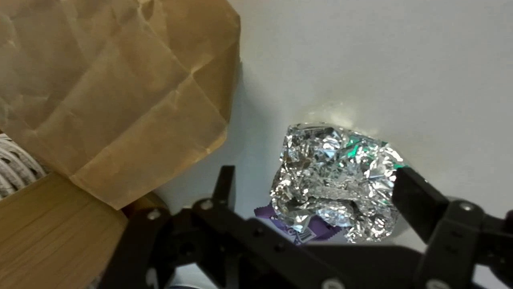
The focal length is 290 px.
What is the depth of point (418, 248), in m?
0.243
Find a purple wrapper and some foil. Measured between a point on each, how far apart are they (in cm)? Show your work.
Purple wrapper: at (319, 231), depth ≈ 23.9 cm
Foil: at (334, 181), depth ≈ 21.1 cm
Gap in the image plane ≈ 4.4 cm
Depth gap = 23.9 − 21.1 = 2.8 cm
Straight-line distance = √(gap in the image plane² + depth gap²) = √(4.4² + 2.8²) = 5.2 cm
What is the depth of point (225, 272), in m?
0.099
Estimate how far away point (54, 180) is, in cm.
24.9
